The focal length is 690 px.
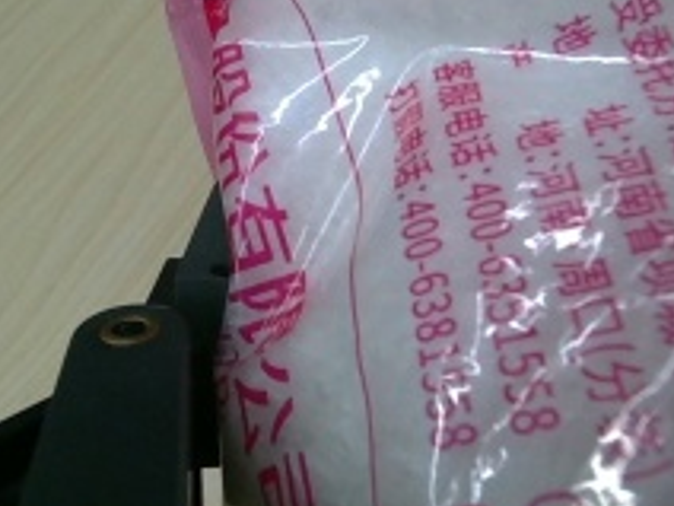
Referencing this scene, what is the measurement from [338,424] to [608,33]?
54 mm

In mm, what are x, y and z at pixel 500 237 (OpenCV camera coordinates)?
(17, -2, 71)

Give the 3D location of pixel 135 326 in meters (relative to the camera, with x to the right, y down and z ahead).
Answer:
(-0.021, 0.007, 0.072)

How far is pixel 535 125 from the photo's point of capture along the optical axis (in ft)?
0.250

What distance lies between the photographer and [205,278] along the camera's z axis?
8.8cm

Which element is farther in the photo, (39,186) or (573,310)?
(39,186)

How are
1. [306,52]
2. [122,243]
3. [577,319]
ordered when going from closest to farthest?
1. [577,319]
2. [306,52]
3. [122,243]

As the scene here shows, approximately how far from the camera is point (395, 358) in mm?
69

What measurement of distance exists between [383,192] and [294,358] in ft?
0.070

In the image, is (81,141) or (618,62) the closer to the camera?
(618,62)

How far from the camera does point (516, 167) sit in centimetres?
7.4

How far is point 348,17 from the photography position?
0.090 meters

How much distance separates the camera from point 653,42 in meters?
0.078

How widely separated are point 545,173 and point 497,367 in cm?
2.2

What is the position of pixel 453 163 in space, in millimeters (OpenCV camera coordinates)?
(13, -10, 77)

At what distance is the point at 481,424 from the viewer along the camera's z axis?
0.062m

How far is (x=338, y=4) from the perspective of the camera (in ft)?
0.298

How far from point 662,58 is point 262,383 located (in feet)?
0.190

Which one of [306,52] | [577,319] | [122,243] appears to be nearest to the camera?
[577,319]

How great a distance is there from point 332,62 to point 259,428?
47 mm

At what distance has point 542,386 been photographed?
62 millimetres

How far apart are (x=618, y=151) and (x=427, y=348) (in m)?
0.029

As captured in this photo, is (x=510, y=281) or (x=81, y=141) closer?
(x=510, y=281)
